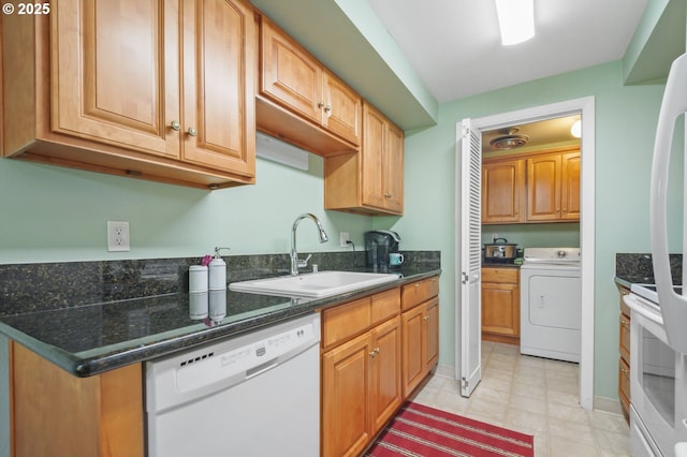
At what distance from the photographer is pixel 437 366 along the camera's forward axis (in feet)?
8.79

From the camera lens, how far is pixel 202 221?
4.85 ft

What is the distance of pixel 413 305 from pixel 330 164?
3.81ft

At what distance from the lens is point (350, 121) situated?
205 cm

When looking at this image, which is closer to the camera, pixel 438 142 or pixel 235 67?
pixel 235 67

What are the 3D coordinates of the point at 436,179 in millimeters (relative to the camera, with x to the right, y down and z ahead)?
(806, -424, 2736)

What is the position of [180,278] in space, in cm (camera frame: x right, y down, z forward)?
(-70, 21, 136)

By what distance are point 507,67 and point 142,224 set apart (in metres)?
2.46

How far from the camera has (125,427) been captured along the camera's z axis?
26.6 inches

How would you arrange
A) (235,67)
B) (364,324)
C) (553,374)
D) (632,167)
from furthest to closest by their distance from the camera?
(553,374)
(632,167)
(364,324)
(235,67)

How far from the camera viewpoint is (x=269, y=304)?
110cm

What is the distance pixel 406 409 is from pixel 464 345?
582mm

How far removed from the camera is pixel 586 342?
7.11ft

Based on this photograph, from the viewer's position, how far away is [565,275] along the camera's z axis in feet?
9.95

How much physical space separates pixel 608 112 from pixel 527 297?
6.01 feet

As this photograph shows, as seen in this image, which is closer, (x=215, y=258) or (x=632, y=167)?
(x=215, y=258)

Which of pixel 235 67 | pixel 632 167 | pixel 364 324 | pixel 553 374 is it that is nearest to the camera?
pixel 235 67

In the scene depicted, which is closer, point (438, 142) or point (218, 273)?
point (218, 273)

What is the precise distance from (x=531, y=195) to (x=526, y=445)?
274 cm

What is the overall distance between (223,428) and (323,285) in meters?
1.18

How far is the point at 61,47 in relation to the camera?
0.80 metres

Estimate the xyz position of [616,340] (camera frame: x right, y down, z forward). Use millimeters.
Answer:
(1812, 744, 2090)

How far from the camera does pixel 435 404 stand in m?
2.15
